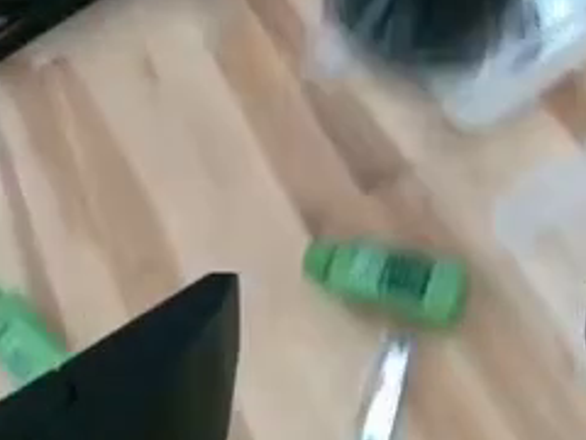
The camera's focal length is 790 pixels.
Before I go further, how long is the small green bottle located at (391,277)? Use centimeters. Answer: 10.2 cm
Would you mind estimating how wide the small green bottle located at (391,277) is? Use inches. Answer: 1.4 in
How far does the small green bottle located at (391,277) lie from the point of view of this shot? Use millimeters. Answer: 465 mm
